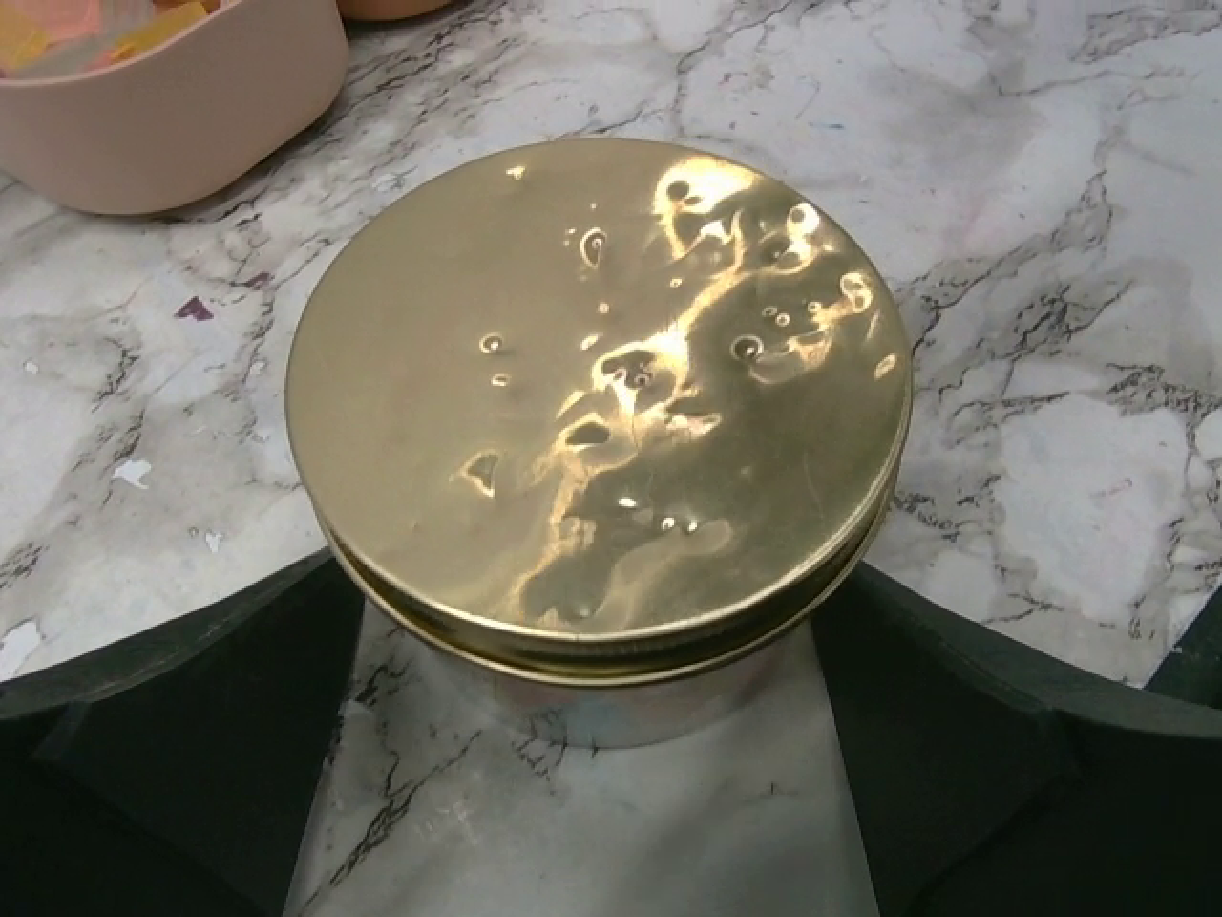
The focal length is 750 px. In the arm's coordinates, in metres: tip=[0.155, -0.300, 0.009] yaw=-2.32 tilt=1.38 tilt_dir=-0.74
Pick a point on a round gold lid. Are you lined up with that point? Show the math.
Round gold lid: at (600, 377)
Spot straight below the gripper: (583, 562)
Offset right in the image ≈ 0.004 m
Offset up in the image ≈ 0.001 m
Image right, in the arm's axes = (cos(yaw), sin(yaw)) = (cos(-2.32), sin(-2.32)) = (-0.681, -0.732)
Image up, in the arm's axes = (-sin(yaw), cos(yaw)) = (0.732, -0.681)
Move = offset right · image right + offset up · image up = 0.004 · (-0.681, -0.732) + 0.001 · (0.732, -0.681) = (-0.002, -0.004) m
Goal = tip + move = (0.155, -0.300) + (-0.002, -0.004) = (0.153, -0.304) m
Distance to move = √((-0.002)² + (-0.004)²) = 0.004 m
Lined up (within 0.02 m)? 0.004 < 0.02, so yes
